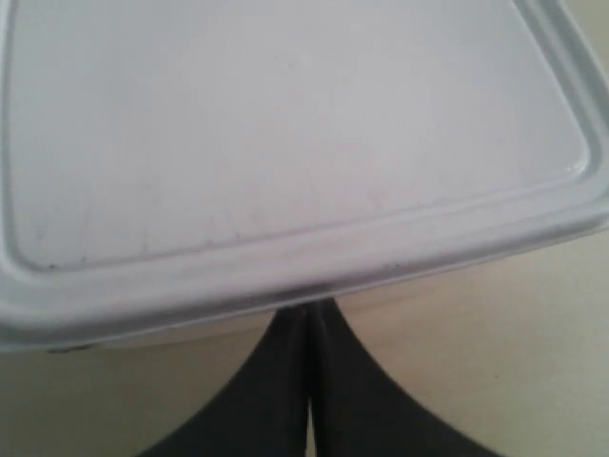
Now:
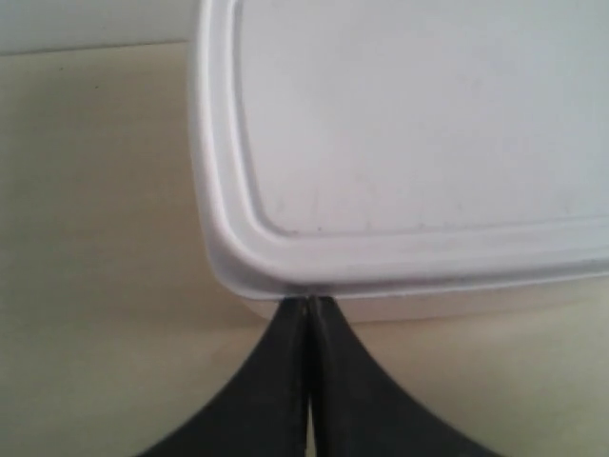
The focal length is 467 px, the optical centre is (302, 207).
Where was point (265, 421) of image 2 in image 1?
on the gripper
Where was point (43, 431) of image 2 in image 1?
out of view
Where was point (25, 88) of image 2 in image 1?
out of view
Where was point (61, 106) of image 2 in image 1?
out of view
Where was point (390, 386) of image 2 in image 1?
on the gripper
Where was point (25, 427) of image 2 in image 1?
out of view
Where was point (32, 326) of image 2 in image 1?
out of view
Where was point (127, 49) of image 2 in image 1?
out of view
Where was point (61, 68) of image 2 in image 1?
out of view
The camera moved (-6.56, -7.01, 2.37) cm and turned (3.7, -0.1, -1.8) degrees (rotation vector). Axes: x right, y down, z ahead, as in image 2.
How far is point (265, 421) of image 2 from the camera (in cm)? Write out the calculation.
Match in image 1: it moves with the camera, so can't triangulate
Depth by eye ≈ 6.6 cm
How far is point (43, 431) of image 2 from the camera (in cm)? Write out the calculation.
Match in image 1: out of view, so can't triangulate
Depth by eye ≈ 15.5 cm
